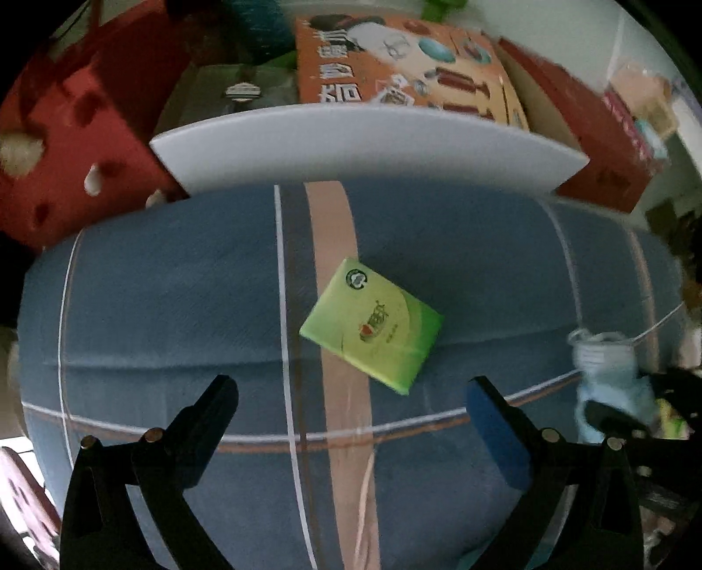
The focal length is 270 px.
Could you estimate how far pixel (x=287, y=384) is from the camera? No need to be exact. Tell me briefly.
Approximately 138 mm.
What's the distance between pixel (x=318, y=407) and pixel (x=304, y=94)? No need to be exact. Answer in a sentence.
It comes to 226 mm.
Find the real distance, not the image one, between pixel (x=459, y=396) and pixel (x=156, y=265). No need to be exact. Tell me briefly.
208 mm
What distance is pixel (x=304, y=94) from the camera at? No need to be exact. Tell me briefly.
167 mm, roughly.
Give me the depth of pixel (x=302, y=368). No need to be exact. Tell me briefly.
Approximately 141 mm.
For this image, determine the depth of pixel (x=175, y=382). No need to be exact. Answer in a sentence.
That's 129 mm.
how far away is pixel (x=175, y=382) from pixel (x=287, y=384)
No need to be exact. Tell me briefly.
Around 69 mm.
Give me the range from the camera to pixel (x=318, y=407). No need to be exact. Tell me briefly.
Looks like 138 mm.
